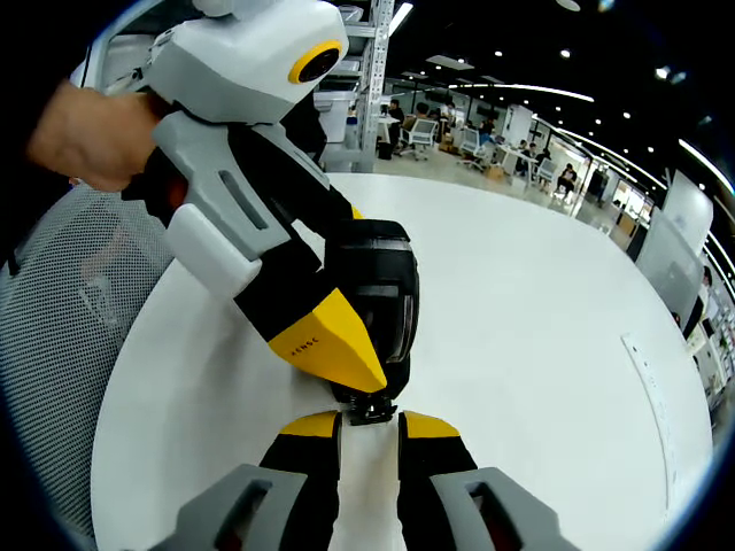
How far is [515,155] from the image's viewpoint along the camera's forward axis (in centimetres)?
353.1

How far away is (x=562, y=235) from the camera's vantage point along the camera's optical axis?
389mm

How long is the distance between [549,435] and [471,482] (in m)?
0.14

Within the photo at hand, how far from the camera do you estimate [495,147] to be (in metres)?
3.62

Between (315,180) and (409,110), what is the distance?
232.70 inches

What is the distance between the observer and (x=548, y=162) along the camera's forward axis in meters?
3.29

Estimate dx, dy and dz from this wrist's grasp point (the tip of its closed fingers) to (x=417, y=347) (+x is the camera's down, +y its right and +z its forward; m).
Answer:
(-0.021, 0.031, 0.053)

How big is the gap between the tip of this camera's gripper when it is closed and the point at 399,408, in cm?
2.4

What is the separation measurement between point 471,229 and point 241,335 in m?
0.33

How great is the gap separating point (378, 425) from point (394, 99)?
233.75 inches

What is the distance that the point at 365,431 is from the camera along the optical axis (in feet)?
0.42

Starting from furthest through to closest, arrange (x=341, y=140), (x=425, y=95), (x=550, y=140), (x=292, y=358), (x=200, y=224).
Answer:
(x=425, y=95), (x=550, y=140), (x=341, y=140), (x=292, y=358), (x=200, y=224)

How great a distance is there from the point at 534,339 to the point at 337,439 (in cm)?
19.4

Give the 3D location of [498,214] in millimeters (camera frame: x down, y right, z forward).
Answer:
(-152, 245, 404)

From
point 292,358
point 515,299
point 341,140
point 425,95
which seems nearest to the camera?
point 292,358

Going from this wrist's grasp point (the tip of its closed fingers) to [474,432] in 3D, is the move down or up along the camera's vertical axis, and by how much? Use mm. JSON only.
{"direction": "down", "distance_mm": 28}

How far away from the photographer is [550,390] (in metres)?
0.15

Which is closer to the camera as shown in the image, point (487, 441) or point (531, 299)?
point (487, 441)

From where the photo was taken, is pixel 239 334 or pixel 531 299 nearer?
pixel 239 334

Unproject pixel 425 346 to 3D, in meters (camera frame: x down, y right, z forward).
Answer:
(0.040, 0.041, 0.179)

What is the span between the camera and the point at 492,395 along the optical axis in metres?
0.15

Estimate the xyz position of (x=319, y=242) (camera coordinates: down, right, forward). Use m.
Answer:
(-0.061, -0.062, 0.287)

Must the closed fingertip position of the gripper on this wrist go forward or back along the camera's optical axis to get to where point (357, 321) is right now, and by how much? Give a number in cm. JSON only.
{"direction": "back", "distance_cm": 3.6}

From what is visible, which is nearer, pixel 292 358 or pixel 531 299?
pixel 292 358

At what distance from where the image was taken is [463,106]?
13.837ft

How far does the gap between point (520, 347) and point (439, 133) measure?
5.64 meters

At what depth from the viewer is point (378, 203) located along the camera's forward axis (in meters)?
0.37
